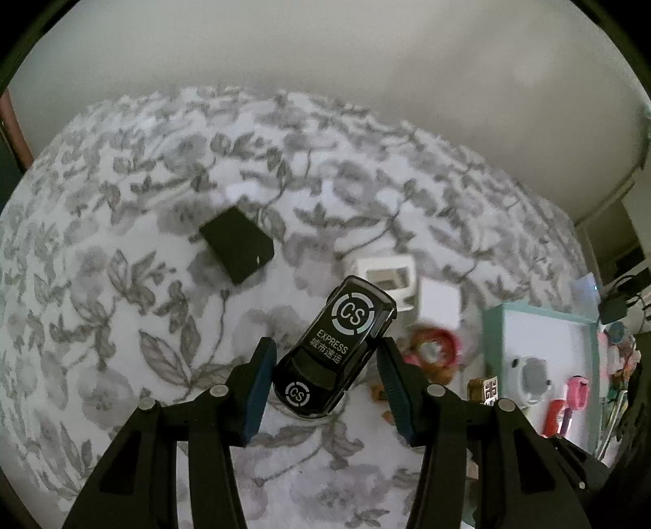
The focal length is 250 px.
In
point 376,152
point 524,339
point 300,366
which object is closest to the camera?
point 300,366

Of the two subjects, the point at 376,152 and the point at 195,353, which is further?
the point at 376,152

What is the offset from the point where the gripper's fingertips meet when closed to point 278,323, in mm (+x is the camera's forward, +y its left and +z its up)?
(54, 34, 2)

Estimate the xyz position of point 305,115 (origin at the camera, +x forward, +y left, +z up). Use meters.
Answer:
(0.297, 0.027, 0.231)

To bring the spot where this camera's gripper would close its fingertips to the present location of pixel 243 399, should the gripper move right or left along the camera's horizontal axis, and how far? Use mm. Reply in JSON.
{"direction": "left", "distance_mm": 27}

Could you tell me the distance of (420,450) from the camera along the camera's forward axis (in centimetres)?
16.0

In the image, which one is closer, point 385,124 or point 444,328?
point 444,328

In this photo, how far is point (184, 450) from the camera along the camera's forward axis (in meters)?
0.13

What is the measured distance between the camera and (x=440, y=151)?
1.039 ft

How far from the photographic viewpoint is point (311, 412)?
97 millimetres

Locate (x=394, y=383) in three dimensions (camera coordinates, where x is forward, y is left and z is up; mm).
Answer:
(87, -27, -39)

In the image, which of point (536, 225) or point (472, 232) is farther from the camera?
point (536, 225)

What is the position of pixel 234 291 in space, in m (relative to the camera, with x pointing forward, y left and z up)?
(0.189, 0.071, -0.009)

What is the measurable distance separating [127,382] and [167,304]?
0.252ft

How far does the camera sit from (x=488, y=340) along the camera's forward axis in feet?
0.65

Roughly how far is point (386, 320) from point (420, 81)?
0.42 metres

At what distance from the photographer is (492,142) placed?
1.148 feet

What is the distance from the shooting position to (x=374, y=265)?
0.18 meters

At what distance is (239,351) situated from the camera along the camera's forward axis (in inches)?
6.75

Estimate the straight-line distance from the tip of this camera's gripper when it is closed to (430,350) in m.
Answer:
0.09

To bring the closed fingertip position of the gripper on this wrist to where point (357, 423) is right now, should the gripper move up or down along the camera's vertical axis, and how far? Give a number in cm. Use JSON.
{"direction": "down", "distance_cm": 7.3}

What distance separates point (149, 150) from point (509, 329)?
0.49m

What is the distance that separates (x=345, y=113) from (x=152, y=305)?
1.155ft

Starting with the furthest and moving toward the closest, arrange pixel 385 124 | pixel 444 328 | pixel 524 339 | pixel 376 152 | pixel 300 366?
pixel 385 124, pixel 376 152, pixel 524 339, pixel 444 328, pixel 300 366

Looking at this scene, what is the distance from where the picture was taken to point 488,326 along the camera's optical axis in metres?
0.20

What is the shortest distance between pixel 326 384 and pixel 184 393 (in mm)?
127

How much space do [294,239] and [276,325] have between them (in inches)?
3.03
